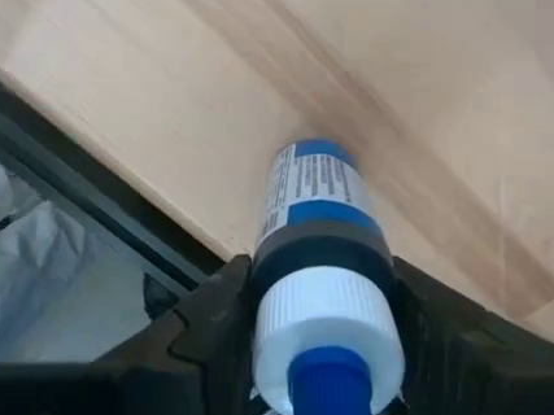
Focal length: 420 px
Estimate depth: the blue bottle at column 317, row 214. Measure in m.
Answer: 0.095 meters
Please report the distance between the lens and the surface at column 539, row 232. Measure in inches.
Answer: 6.8 inches
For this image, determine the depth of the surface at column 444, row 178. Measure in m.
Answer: 0.165 meters
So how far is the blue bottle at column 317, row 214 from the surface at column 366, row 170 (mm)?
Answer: 78 millimeters
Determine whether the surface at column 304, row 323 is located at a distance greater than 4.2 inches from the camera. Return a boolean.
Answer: false
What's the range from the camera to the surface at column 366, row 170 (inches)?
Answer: 6.5 inches
